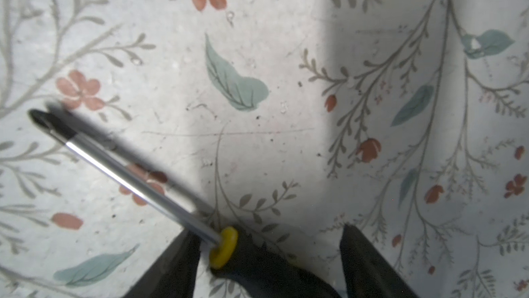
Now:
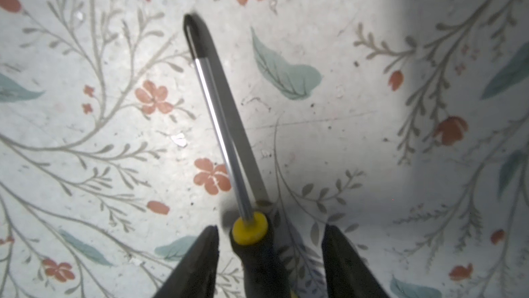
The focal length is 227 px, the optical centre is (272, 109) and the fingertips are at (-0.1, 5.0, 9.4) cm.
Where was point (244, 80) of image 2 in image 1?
[192, 85]
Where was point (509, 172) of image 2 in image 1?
[406, 186]
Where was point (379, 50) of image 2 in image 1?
[320, 75]
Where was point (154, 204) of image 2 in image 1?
[63, 217]
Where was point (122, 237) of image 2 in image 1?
[8, 260]
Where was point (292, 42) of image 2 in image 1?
[244, 55]
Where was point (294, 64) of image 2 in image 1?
[245, 76]
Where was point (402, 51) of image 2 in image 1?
[338, 79]
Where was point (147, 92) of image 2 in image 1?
[73, 83]
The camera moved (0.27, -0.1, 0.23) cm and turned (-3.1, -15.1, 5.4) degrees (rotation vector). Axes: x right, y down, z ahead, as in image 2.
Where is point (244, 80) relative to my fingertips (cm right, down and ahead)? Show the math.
Match in image 1: (192, 85)
Lens distortion: small
With the camera's turn undone = (192, 85) rotated by (3.1, 15.1, -5.4) degrees = (252, 79)
Parallax in x = 252 - 244 = 8 px, too small to triangulate
Depth: about 7.9 cm
Right of the camera = (x - centre x) * depth / focal length = (244 - 272) * 7.9 / 227 = -1.0 cm
Down from the camera = (y - centre y) * depth / focal length = (80 - 109) * 7.9 / 227 = -1.0 cm
Offset = (right, down, depth) - fingertips = (-1.0, -1.0, 7.9) - (-0.1, 5.0, 9.4) = (-0.9, -6.0, -1.5) cm
Between the fingers? no
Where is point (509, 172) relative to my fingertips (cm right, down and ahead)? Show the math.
Match in image 1: (406, 186)
Lens distortion: small
With the camera's turn undone = (406, 186) rotated by (3.1, 15.1, -5.4) degrees = (509, 170)
Parallax in y = 170 - 172 = -2 px, too small to triangulate
Depth: about 9.2 cm
Right of the camera: about 9.7 cm
Down from the camera: about 2.4 cm
Offset = (right, down, depth) - fingertips = (9.7, 2.4, 9.2) - (-0.1, 5.0, 9.4) = (9.8, -2.6, -0.2) cm
Between the fingers? no
